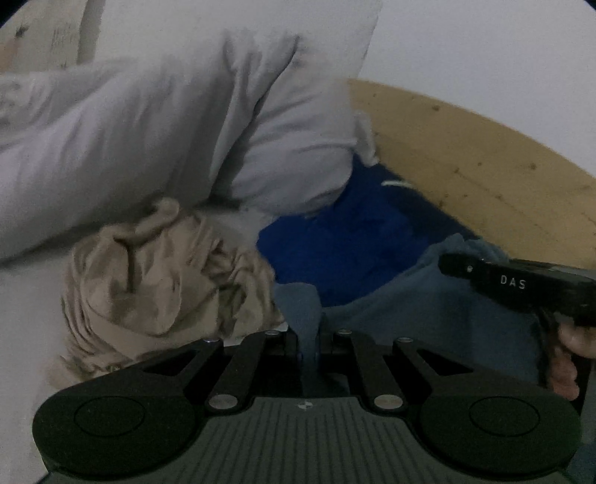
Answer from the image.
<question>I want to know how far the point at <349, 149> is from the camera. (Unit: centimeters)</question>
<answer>Approx. 51.1 centimeters.</answer>
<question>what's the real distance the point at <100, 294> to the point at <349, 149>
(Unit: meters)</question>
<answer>Approx. 0.482 meters.</answer>
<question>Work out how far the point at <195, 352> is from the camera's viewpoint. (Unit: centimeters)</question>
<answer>Approx. 8.1 centimeters.</answer>
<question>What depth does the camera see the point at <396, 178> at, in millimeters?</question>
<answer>Approx. 685 millimeters.</answer>
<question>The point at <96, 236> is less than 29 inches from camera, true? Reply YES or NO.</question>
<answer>YES.</answer>
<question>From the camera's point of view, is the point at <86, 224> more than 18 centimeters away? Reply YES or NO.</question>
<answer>YES.</answer>
